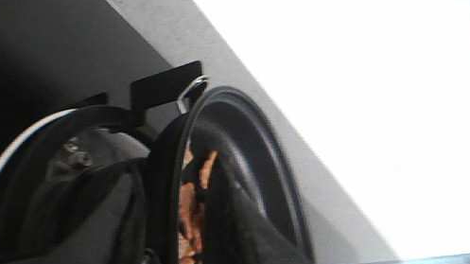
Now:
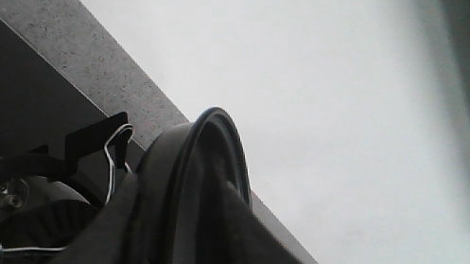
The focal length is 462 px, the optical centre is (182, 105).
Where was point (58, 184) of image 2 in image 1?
[122, 136]
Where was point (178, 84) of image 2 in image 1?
[231, 18]
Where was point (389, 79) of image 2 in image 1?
[466, 17]
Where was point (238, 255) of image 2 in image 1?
on the gripper
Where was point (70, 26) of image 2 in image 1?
out of view
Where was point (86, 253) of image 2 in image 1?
on the gripper
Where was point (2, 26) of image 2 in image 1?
out of view
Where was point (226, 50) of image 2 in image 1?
out of view
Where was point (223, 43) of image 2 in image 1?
out of view
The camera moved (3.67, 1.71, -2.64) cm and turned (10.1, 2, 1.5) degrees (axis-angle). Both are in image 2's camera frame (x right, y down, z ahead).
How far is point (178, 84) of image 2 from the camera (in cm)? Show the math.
Match in image 1: (231, 18)
Lens distortion: small
With the camera's turn undone = (231, 18) rotated by (-10.1, -2, -1.5) degrees = (213, 100)
Shift in x = 213 − 178 = 35 px
Pixels from centre = 213 − 182 = 31 px
Depth = (focal length × move right − pixels from centre × move ahead) / shift = (462 × 3.67 − 31 × (-2.64)) / 35 = (1695.54 − (-81.84)) / 35 = 1777.38 / 35 = 50.8 cm
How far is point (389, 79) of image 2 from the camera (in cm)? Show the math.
Match in image 1: (466, 17)
Lens distortion: small
With the camera's turn undone = (466, 17) rotated by (-10.1, -2, -1.5) degrees = (438, 94)
Shift in x = 438 − 389 = 49 px
Pixels from centre = 438 − 182 = 256 px
Depth = (focal length × move right − pixels from centre × move ahead) / shift = (462 × 3.67 − 256 × (-2.64)) / 49 = (1695.54 − (-675.84)) / 49 = 2371.38 / 49 = 48.4 cm
